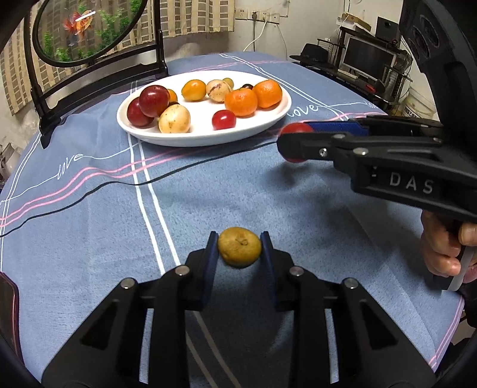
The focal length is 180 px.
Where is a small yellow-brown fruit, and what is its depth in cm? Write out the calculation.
Location: (239, 251)
Endpoints: (237, 226), (242, 268)
Apparent size = √((242 - 237)² + (268 - 226)²) = 42 px
Actual size ≈ 2.7 cm
Depth = focal length · actual size / apparent size = 180 · 2.7 / 42 = 11.6 cm
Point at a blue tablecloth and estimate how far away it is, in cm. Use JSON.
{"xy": [89, 224], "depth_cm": 12.9}
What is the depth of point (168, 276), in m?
0.072
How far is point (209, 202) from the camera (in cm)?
15.4
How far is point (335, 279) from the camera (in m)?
0.110
